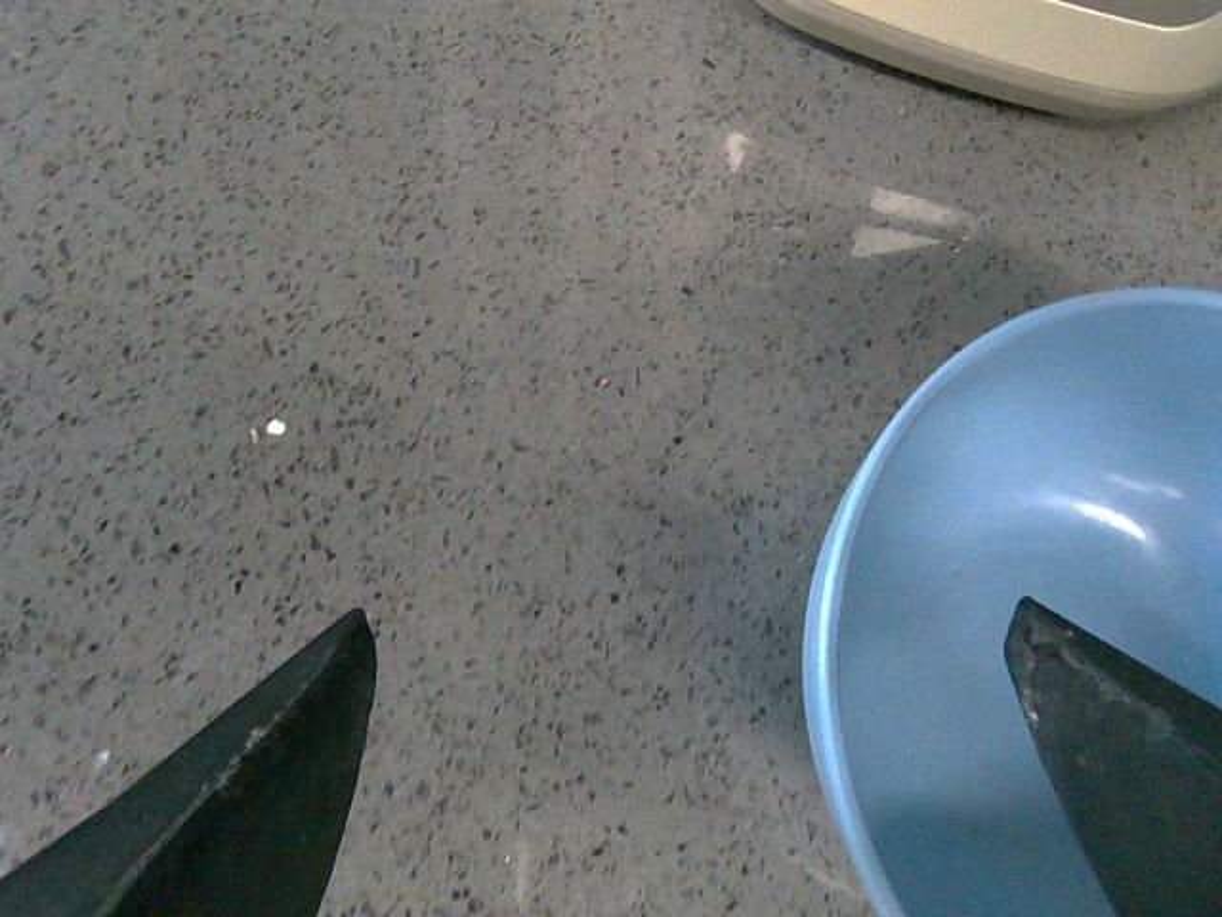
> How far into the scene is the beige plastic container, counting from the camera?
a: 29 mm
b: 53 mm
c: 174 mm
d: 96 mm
c
